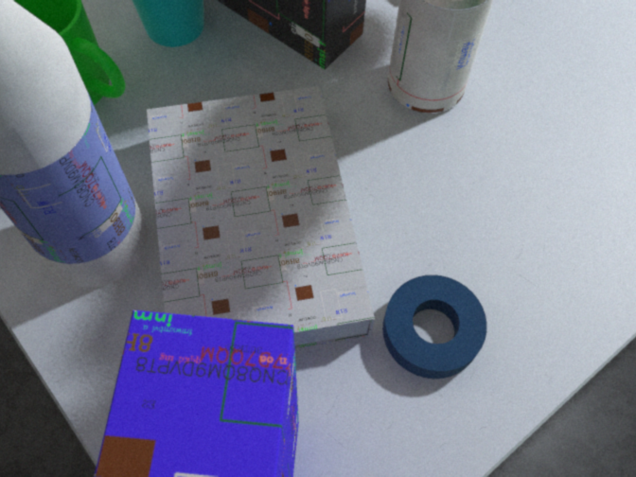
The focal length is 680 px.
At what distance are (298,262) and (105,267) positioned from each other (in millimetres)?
134

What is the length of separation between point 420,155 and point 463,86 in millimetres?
66

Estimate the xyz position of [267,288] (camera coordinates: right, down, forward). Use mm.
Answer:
(-34, 33, 457)

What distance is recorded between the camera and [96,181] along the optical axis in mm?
402

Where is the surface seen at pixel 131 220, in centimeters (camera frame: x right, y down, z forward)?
(-12.7, -1.3, 46.6)

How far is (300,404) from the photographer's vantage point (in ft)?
1.494

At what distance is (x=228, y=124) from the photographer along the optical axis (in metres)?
0.518

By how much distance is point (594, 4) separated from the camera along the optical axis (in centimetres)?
62.8

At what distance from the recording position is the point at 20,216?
15.80 inches

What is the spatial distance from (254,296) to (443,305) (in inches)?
5.20

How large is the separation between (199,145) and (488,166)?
228mm

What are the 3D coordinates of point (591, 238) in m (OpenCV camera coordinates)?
(0.207, 0.000, 0.515)

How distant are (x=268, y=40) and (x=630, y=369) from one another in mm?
1100

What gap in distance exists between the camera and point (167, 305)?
0.451 meters

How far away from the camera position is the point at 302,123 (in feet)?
1.704

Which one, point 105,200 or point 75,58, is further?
point 75,58

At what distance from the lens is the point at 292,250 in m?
0.470

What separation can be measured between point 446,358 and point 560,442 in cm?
97.0

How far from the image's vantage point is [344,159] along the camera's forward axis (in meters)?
0.545
